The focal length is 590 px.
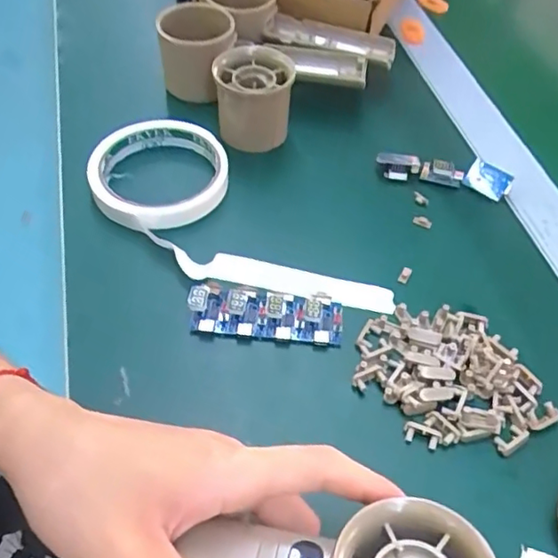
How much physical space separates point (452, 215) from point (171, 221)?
182 mm

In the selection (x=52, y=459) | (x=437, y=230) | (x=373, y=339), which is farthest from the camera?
(x=437, y=230)

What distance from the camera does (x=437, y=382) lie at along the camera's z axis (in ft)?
1.015

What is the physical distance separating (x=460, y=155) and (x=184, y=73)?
0.214 meters

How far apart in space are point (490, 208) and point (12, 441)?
0.322 metres

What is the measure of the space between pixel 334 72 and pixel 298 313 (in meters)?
0.206

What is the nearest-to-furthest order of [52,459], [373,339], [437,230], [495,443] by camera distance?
[52,459] → [495,443] → [373,339] → [437,230]

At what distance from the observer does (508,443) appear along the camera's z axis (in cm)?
29.6

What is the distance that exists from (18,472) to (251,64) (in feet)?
0.987

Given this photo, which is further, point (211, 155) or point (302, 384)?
point (211, 155)

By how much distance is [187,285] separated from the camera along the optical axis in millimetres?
344

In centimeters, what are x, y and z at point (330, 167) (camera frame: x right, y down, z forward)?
(3.7, -8.0, 42.2)

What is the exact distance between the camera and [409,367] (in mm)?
318

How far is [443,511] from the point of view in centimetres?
22.4

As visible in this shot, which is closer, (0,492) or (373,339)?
(373,339)

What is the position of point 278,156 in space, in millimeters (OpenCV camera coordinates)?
(0, -87, 421)

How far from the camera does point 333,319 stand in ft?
1.098

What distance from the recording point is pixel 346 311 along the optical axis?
0.348 metres

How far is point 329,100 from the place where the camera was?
0.445 m

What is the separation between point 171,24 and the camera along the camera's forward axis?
1.396 ft

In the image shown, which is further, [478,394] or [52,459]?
[478,394]

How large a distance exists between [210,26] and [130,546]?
0.359 meters

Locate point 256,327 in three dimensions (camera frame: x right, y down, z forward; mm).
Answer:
(-13, 27, 332)
